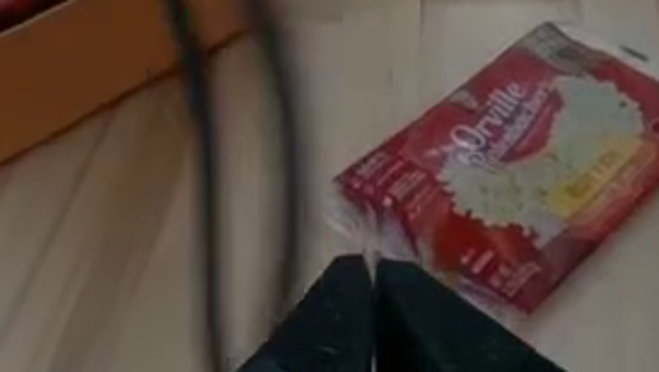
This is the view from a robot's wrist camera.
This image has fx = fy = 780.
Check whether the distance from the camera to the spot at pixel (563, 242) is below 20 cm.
no
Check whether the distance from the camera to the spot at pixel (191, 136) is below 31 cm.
no
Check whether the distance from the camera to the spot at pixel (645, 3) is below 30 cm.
no
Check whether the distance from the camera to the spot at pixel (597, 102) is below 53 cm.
yes
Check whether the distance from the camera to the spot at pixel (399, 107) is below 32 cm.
no
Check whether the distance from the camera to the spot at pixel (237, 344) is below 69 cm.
yes
